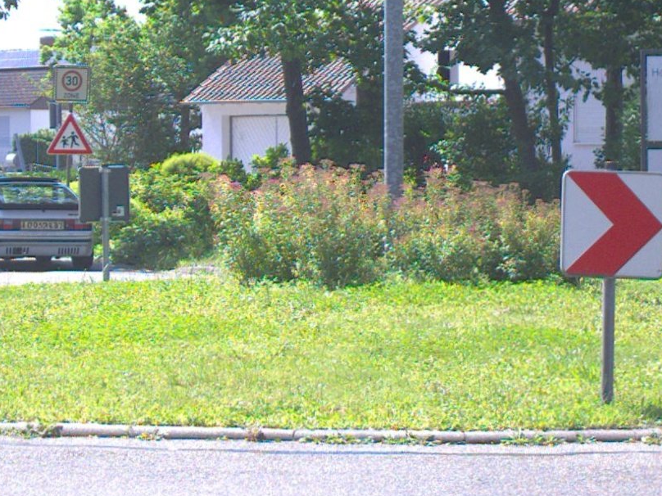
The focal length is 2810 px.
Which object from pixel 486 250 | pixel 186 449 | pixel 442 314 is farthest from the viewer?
pixel 486 250

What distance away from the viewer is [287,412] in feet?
44.5

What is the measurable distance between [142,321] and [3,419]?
12.7 feet

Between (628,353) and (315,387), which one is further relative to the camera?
(628,353)

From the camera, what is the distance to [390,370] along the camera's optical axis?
15.4 metres

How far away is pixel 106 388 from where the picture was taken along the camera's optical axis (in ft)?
48.0

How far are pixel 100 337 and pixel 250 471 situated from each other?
4650mm

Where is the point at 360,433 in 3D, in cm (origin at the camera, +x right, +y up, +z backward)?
(14, -86, -1307)

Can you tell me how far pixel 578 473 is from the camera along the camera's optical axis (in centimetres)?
1217

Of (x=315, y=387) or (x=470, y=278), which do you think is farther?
(x=470, y=278)

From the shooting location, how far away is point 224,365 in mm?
15576

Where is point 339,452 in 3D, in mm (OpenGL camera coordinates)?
(38, -921, -12799)

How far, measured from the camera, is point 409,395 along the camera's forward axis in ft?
46.7

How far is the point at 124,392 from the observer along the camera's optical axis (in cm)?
1438

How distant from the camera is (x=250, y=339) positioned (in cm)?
1665

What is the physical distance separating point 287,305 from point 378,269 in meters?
1.00

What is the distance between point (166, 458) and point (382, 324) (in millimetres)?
4550

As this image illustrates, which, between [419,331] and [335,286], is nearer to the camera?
[419,331]

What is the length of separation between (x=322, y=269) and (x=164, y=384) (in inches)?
165

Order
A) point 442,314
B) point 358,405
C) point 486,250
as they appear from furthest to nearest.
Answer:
point 486,250 > point 442,314 > point 358,405

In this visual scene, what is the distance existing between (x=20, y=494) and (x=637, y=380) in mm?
4589

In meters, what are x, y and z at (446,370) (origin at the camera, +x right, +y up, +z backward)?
(0.63, -0.67, -15.48)

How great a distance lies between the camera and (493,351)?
16.0m
